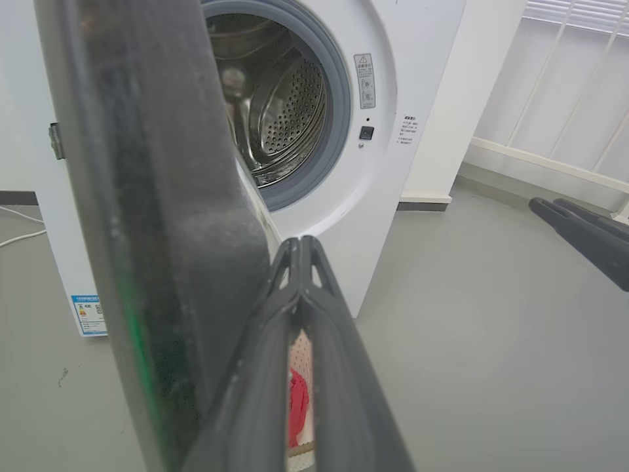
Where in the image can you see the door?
[152, 196]

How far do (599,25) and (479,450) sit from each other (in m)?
1.74

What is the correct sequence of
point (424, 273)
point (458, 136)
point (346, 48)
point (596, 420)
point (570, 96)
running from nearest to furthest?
point (346, 48) → point (596, 420) → point (424, 273) → point (458, 136) → point (570, 96)

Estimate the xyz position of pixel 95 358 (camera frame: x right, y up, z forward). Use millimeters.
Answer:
(-441, -247, 634)

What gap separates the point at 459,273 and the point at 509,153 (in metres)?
1.05

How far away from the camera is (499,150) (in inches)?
69.29

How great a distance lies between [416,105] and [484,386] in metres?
0.63

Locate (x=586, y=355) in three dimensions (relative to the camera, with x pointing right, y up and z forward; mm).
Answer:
(728, -321, 858)

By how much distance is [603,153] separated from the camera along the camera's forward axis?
150.5 cm

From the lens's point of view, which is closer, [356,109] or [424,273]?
[356,109]

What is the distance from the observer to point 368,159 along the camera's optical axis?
572mm

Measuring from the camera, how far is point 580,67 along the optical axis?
4.659 feet

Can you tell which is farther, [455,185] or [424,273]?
[455,185]

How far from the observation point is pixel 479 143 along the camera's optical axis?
1.75m

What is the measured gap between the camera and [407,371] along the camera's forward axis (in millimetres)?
739

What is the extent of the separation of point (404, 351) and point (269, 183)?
515 millimetres

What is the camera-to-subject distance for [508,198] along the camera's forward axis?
1678 millimetres

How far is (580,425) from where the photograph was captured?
0.69 meters
